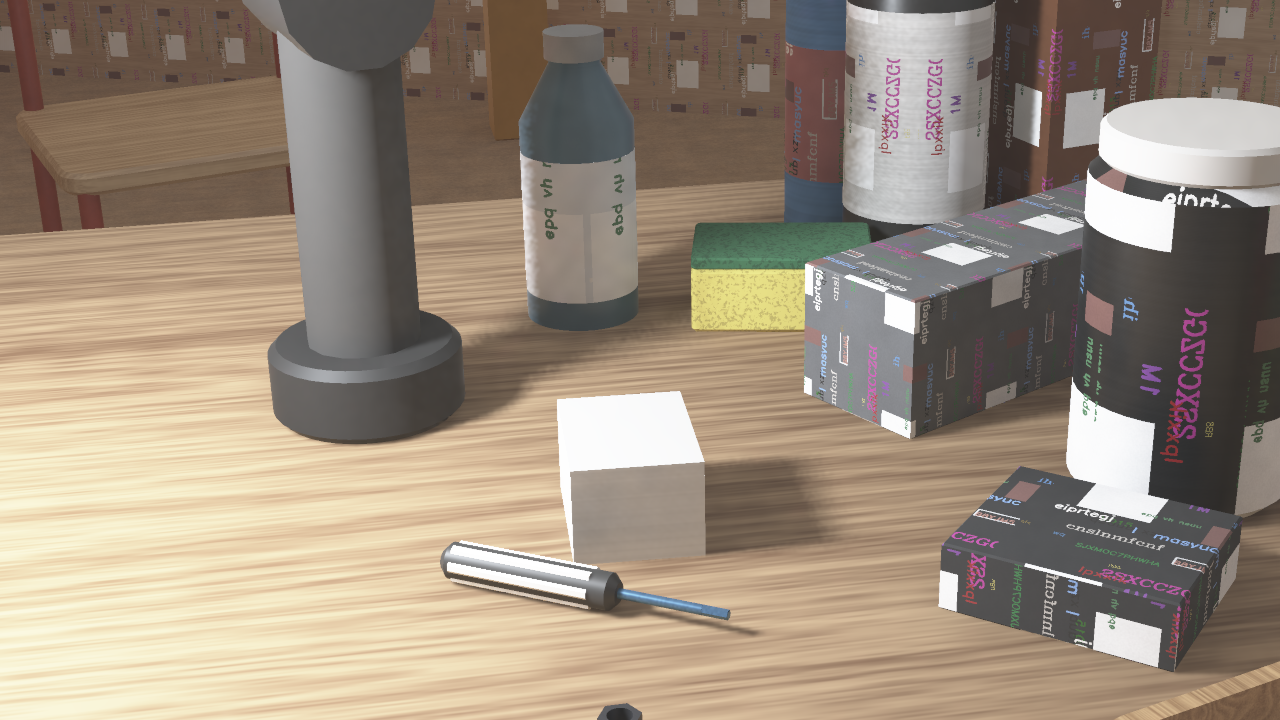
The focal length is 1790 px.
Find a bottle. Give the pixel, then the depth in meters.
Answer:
[578,189], 0.884 meters

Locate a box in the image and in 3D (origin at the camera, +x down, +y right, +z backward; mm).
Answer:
[1092, 566], at (72, 157, -621)

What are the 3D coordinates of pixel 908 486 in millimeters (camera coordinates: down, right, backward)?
(52, 111, -741)

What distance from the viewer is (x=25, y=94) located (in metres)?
2.609

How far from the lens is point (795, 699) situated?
596mm

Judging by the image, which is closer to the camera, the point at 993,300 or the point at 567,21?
the point at 993,300

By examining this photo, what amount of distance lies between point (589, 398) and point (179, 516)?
174 mm

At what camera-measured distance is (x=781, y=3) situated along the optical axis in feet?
13.673

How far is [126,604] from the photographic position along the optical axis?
2.183 ft

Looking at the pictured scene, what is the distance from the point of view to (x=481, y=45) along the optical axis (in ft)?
14.578

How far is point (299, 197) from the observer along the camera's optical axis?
2.541 ft

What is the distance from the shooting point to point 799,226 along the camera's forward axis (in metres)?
0.935

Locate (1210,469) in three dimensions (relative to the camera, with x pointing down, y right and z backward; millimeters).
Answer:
(42, 220, -689)

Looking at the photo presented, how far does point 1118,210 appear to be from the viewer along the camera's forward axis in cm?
67.3

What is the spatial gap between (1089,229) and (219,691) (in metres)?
0.367

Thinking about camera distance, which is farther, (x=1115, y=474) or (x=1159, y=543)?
(x=1115, y=474)

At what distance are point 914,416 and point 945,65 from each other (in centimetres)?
21.5

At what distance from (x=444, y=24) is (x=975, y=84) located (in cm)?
366.6

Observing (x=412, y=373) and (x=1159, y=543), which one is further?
(x=412, y=373)
